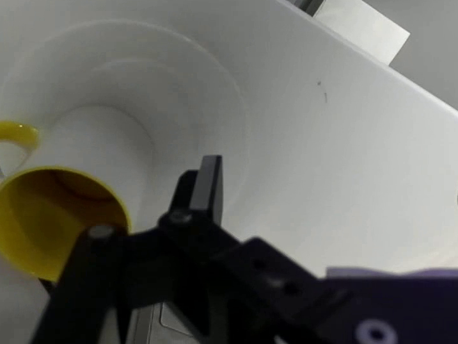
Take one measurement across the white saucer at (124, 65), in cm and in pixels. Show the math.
True size ~ 18.2 cm
Edges: (45, 41), (238, 193)
Apparent size = sqrt((238 - 45)**2 + (193 - 41)**2) = 246 px
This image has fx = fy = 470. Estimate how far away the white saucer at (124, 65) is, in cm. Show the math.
Distance = focal length * true size / apparent size = 470 * 18.2 / 246 = 34.8 cm
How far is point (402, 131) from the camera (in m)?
0.38
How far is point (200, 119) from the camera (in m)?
0.35
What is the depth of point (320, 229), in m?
0.41
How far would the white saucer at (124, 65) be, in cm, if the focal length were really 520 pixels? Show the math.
Distance = focal length * true size / apparent size = 520 * 18.2 / 246 = 38.5 cm
